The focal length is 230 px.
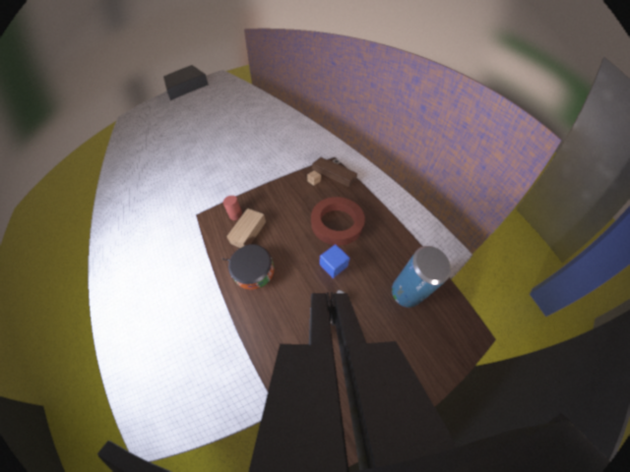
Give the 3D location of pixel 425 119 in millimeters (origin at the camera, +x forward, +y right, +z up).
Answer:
(611, 351, 370)

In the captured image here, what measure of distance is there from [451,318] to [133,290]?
69.1cm

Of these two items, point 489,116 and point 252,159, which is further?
point 252,159

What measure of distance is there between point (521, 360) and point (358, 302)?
517 mm

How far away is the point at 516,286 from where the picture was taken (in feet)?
3.38

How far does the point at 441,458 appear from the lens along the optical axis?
0.01 metres

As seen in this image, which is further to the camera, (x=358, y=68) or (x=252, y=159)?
(x=358, y=68)

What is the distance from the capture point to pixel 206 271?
1.458 feet

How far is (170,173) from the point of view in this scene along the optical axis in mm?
634

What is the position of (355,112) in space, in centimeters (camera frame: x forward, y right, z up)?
(86.8, 17.2, 51.9)

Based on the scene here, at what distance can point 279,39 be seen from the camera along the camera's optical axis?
0.97 meters

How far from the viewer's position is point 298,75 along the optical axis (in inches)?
40.83

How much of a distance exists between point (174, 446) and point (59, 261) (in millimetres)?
2193

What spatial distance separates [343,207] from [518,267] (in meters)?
1.43

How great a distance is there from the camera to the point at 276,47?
1041 mm

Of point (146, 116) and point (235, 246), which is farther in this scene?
point (146, 116)

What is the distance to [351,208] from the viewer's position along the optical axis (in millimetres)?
501
